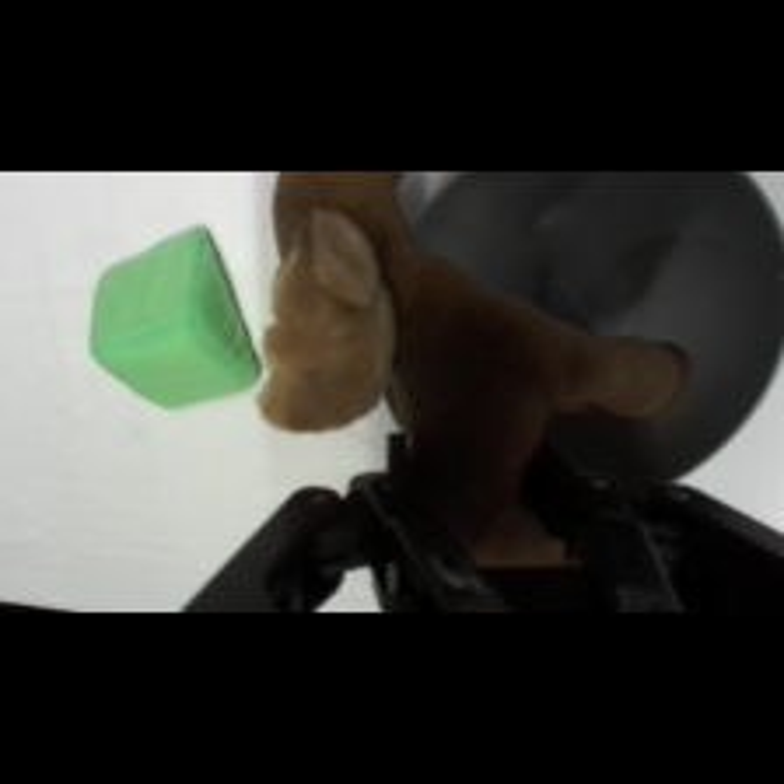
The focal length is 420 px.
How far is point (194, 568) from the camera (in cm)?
35.4
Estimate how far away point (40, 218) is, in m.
0.268
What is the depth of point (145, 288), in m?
0.246
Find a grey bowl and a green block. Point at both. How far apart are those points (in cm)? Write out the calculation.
Grey bowl: pixel (701, 299), depth ≈ 20.4 cm
Green block: pixel (169, 320), depth ≈ 22.9 cm
Difference in the image plane ≈ 26.9 cm
Depth difference = 22.9 - 20.4 = 2.5 cm
Straight-line distance = sqrt(difference in the image plane^2 + depth difference^2) = sqrt(26.9^2 + 2.5^2) = 27.0 cm
